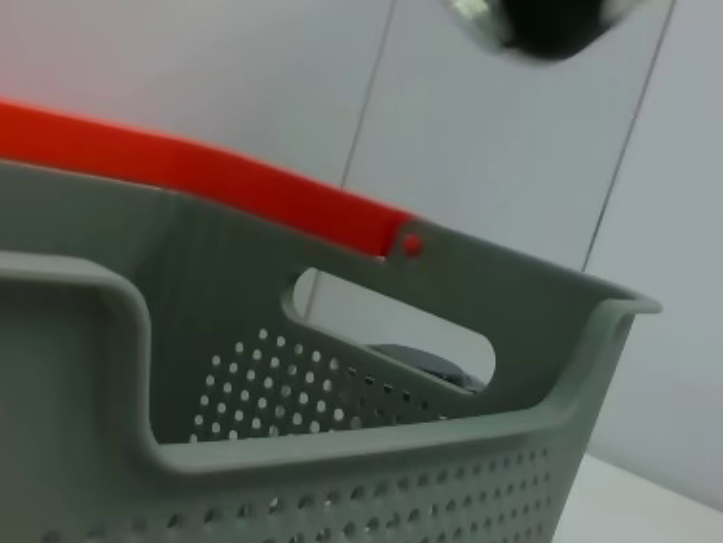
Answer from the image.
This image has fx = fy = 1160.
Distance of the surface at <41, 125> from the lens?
483 mm.

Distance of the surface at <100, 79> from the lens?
525 mm.

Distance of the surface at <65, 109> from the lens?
515 mm.

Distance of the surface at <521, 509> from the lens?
374 mm.

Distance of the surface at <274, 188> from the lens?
535 mm.

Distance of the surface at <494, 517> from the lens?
357 mm.

